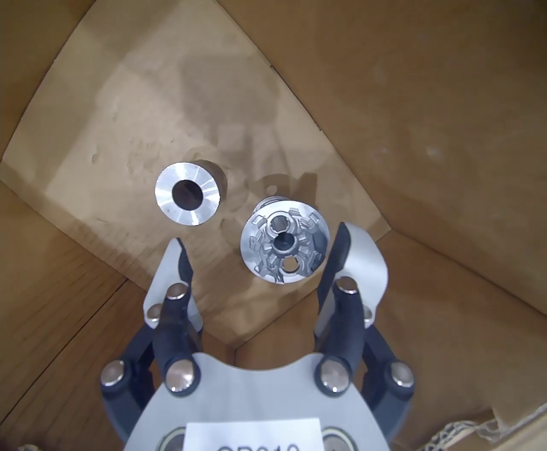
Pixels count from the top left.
1. Estimate the camera's range to the spot at pixel x=67, y=257. I need it in centimetres. Format: JSON
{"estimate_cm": 16.6}
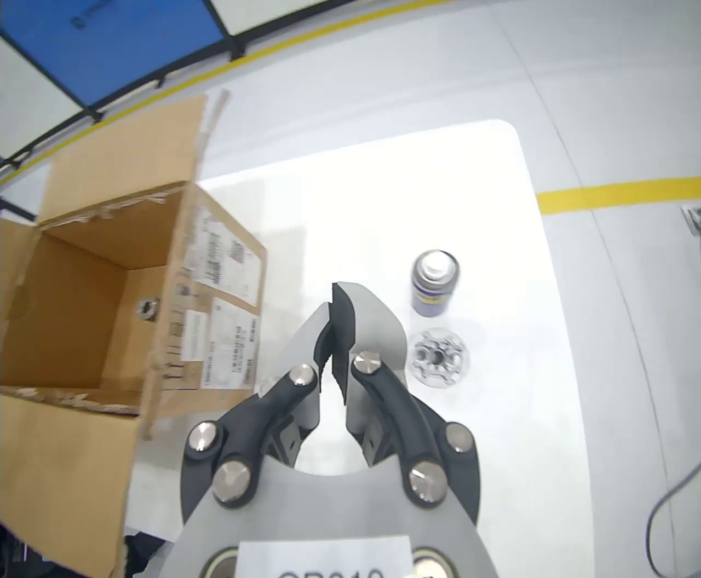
2. Estimate the camera's range to the flanged metal disc located at x=440, y=357. I need it in centimetres. Format: JSON
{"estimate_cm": 25.7}
